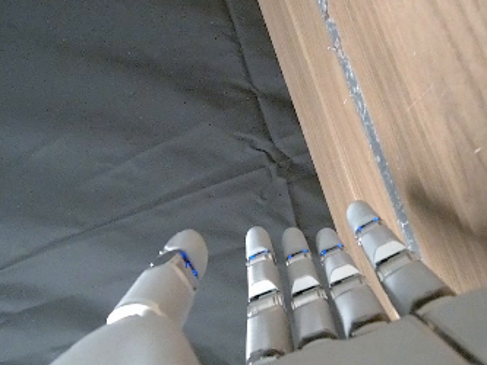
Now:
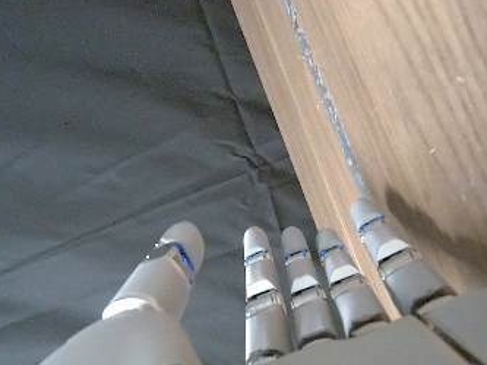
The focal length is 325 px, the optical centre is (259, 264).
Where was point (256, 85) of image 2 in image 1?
[278, 77]
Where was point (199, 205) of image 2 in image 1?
[216, 198]
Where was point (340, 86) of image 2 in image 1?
[372, 80]
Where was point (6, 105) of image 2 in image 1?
[28, 93]
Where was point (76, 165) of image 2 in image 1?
[95, 154]
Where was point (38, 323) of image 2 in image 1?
[55, 309]
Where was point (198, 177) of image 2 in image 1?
[215, 169]
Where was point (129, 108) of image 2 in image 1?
[149, 98]
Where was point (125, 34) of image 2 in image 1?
[146, 23]
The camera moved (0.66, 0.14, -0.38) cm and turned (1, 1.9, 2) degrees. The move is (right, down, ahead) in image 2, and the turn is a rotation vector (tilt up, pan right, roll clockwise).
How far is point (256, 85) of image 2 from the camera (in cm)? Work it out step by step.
Match in image 1: (278, 77)
Lens distortion: small, but non-square pixels can throw off triangulation
Depth ~ 46.4 cm
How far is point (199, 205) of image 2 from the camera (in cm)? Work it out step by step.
Match in image 1: (216, 198)
Lens distortion: small, but non-square pixels can throw off triangulation
Depth ~ 48.1 cm
